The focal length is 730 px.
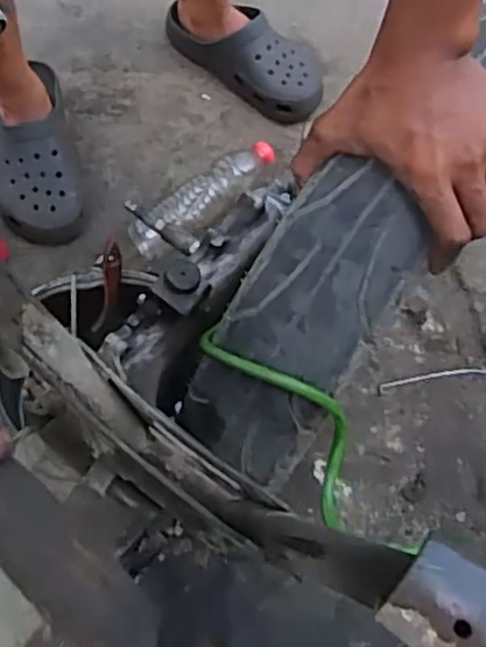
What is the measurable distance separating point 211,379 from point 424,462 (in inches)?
17.81

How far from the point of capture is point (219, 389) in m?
0.503

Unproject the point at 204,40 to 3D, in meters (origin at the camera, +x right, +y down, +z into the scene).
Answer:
(-0.057, -0.422, 1.040)

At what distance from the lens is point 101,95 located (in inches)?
40.20

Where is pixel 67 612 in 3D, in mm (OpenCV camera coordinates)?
(-72, 114, 299)

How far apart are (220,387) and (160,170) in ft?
1.796

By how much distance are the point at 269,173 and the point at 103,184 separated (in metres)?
0.230

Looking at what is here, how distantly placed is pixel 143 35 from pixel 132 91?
11.7cm

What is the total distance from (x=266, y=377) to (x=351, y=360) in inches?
2.13

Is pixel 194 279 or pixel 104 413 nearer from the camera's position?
pixel 104 413

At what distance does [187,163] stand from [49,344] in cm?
69.9

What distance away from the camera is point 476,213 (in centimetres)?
44.2

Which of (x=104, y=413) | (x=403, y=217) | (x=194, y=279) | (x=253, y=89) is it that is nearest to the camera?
(x=104, y=413)

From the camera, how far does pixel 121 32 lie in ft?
3.530

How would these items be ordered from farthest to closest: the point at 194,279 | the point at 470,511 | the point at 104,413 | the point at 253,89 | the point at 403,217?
the point at 253,89, the point at 470,511, the point at 194,279, the point at 403,217, the point at 104,413

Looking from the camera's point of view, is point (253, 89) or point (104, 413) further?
point (253, 89)

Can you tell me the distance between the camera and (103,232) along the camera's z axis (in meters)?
0.937

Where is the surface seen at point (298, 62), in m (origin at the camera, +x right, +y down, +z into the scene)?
(0.079, -0.372, 1.011)

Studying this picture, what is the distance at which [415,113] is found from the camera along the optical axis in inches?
16.72

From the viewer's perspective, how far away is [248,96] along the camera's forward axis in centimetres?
103.3

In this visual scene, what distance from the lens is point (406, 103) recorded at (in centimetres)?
42.5

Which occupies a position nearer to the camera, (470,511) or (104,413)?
(104,413)

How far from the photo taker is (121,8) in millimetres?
1093
